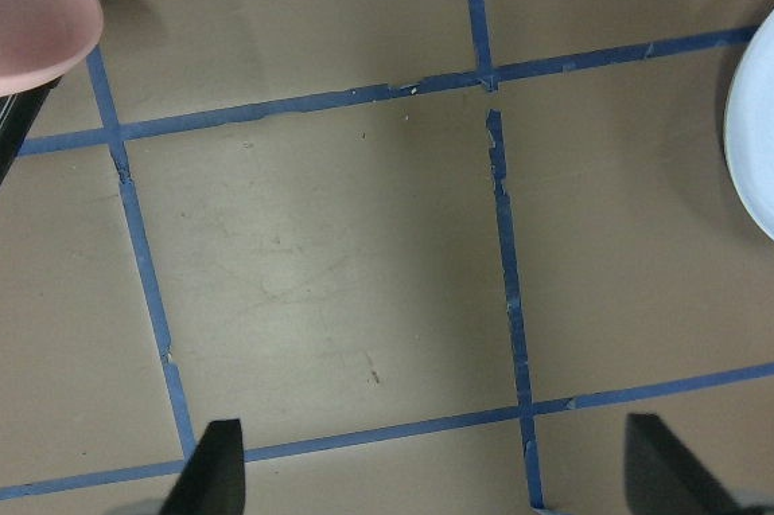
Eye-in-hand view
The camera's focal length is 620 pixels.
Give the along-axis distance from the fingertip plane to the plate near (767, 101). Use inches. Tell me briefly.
Something like 10.3 inches.
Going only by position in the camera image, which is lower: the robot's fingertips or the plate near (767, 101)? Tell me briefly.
In the camera image, the robot's fingertips appear lower than the plate near (767, 101).
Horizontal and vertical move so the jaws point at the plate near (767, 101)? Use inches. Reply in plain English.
Needs 9.4 inches right and 3.9 inches up to point at the plate near (767, 101).
